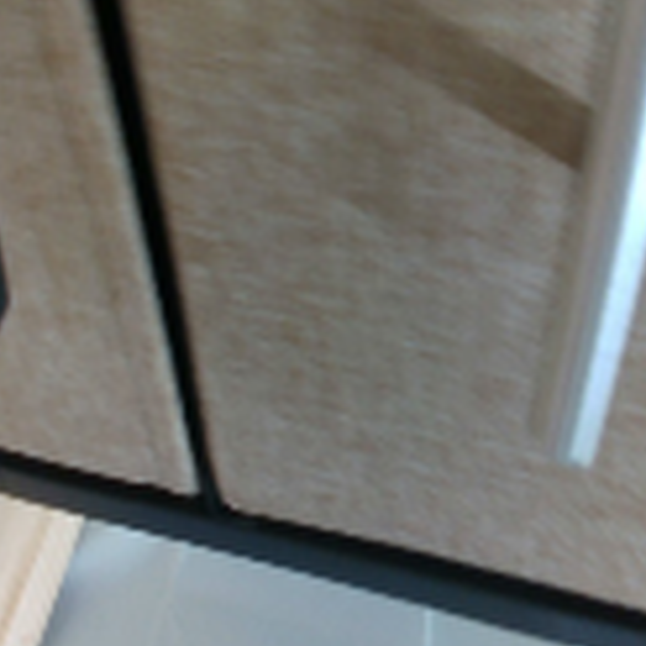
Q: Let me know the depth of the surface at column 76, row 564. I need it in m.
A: 0.593 metres.
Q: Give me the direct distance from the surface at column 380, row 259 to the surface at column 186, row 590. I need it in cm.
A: 48.0 centimetres.
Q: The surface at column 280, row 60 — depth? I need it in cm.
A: 14.3 centimetres.
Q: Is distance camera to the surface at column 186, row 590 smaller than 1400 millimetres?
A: Yes.
